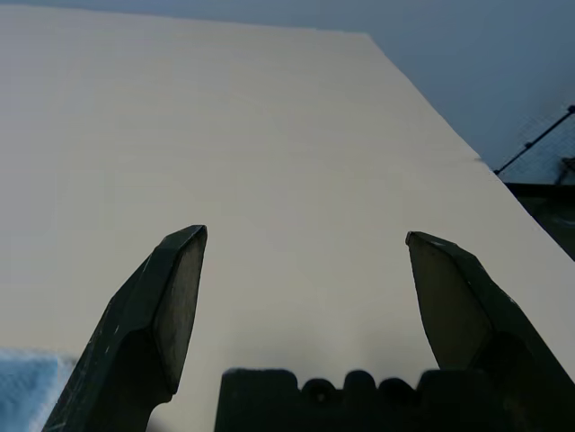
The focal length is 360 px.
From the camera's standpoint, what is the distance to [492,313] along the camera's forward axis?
0.258 ft

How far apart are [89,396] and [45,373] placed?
0.516ft

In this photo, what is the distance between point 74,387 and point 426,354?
206 millimetres

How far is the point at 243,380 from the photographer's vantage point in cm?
6.3

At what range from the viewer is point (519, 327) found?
0.075m

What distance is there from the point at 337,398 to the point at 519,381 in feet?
0.129

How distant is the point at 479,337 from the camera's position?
8.0cm

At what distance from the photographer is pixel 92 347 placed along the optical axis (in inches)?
2.81

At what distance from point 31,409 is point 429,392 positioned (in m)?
0.193

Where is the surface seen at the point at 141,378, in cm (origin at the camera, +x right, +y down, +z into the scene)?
(-3.1, 3.6, 7.7)

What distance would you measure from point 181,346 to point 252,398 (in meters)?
0.044

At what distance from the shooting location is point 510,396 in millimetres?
73

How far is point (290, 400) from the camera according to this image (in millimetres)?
60

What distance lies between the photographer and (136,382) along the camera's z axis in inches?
2.94

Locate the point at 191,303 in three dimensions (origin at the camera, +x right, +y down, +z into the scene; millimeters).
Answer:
(-28, 27, 108)

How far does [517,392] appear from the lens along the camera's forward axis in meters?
0.071

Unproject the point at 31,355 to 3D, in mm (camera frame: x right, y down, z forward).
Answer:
(-136, 76, 190)
